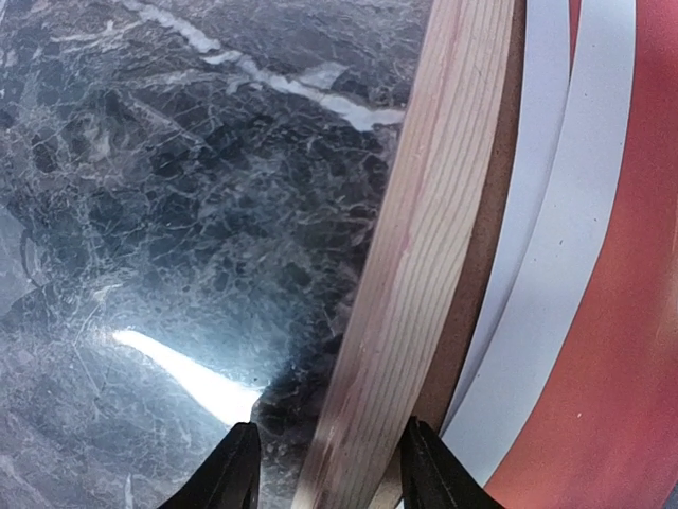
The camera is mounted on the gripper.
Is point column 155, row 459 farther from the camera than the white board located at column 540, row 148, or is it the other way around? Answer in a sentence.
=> Point column 155, row 459 sits farther back.
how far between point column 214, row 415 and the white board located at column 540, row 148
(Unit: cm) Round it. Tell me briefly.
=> Straight line: 13 cm.
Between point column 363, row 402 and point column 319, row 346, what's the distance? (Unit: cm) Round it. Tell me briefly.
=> About 2 cm, straight-line.
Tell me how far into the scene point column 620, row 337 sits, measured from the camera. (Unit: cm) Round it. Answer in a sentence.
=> Its depth is about 9 cm.
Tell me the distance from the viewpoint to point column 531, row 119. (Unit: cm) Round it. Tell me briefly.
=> Around 9 cm.
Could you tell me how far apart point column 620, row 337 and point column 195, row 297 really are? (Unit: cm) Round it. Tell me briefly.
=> Around 14 cm, point to point.
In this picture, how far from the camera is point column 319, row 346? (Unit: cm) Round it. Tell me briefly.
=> 10 cm, roughly.
